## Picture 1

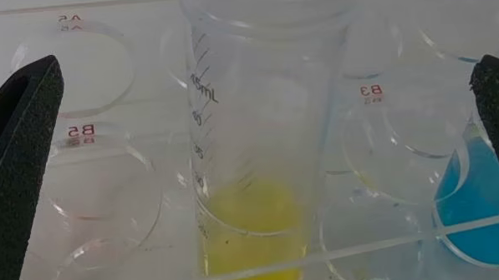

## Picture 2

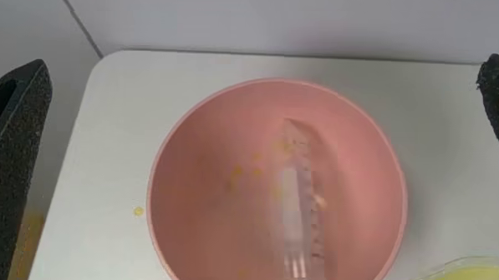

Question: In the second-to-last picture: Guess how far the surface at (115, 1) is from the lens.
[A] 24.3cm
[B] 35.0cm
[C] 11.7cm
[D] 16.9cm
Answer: A

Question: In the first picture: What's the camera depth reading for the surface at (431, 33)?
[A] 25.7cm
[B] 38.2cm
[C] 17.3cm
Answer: A

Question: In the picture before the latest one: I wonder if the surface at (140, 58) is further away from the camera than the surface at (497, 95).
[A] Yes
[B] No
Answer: A

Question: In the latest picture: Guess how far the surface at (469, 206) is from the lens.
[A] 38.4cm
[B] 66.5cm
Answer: A

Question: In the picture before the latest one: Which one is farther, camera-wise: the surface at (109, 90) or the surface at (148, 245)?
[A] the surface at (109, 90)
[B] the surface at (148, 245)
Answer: A

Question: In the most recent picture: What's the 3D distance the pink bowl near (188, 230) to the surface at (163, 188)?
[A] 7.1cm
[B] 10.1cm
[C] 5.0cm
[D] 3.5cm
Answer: D

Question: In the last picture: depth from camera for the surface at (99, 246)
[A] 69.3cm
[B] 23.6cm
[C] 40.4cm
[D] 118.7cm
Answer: C

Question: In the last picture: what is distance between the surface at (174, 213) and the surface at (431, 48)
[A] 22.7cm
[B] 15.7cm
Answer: A

